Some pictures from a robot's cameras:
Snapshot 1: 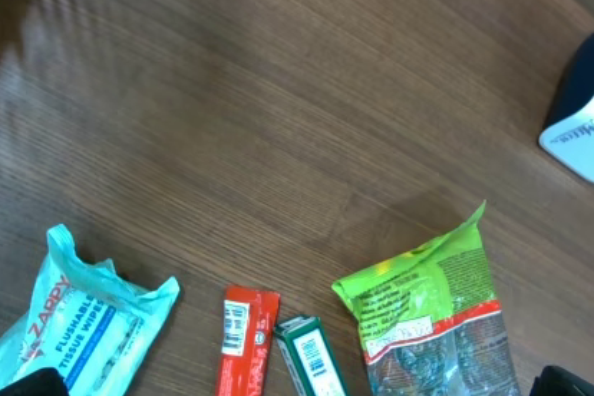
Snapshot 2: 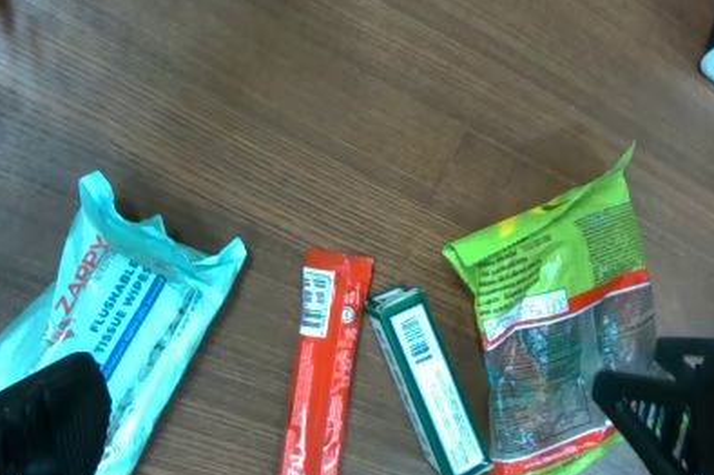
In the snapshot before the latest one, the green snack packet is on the right.
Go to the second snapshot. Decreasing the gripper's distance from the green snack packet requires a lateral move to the right.
